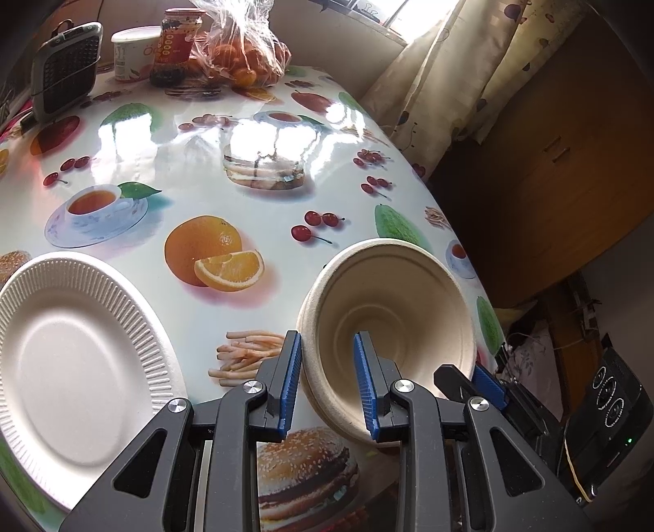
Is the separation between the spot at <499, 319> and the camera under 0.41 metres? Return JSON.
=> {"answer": false}
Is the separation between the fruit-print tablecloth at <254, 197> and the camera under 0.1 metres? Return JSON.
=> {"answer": false}
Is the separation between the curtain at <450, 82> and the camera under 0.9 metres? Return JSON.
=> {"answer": true}
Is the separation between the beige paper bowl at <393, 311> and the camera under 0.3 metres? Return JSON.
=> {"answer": true}
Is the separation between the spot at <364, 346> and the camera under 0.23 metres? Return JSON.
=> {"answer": true}
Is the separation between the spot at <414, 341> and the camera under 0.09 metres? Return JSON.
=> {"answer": false}
